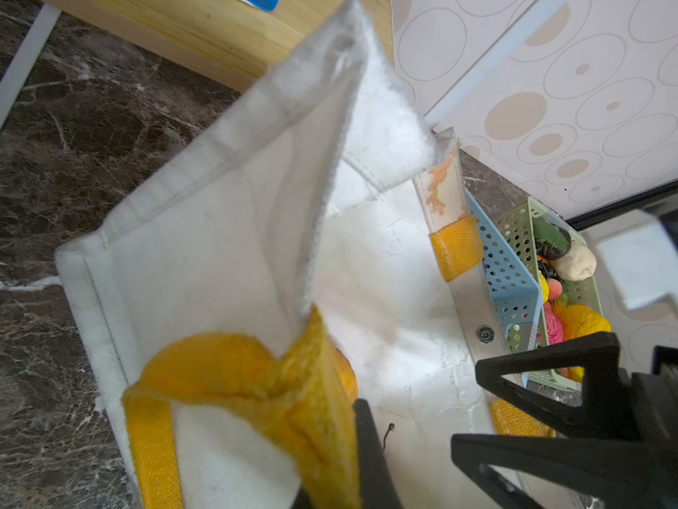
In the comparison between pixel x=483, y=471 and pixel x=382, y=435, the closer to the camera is pixel x=483, y=471.
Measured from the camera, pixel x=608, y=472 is 0.098 m away.
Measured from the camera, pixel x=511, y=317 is 0.427 m away.
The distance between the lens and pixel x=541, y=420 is 0.179 m.
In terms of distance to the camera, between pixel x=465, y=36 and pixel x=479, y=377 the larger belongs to pixel x=465, y=36.
